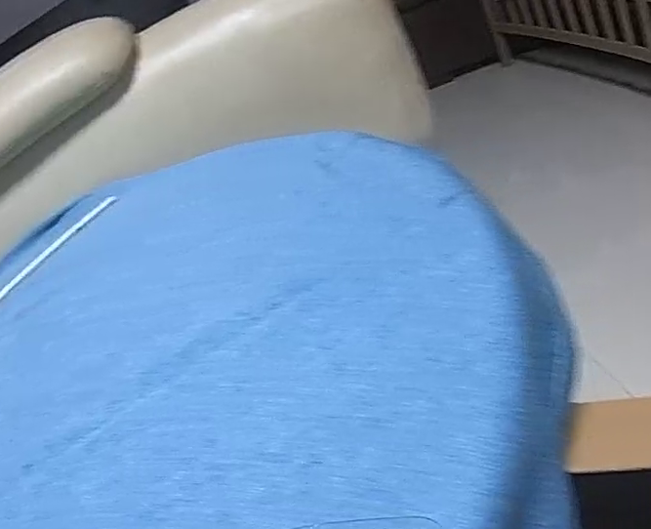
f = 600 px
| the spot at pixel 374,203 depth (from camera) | 457 mm |
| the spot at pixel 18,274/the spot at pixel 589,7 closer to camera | the spot at pixel 18,274 |
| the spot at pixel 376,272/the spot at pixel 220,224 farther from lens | the spot at pixel 220,224 |
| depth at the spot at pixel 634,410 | 416 mm |
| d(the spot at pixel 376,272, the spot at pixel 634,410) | 235 mm |
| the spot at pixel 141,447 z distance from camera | 326 mm |
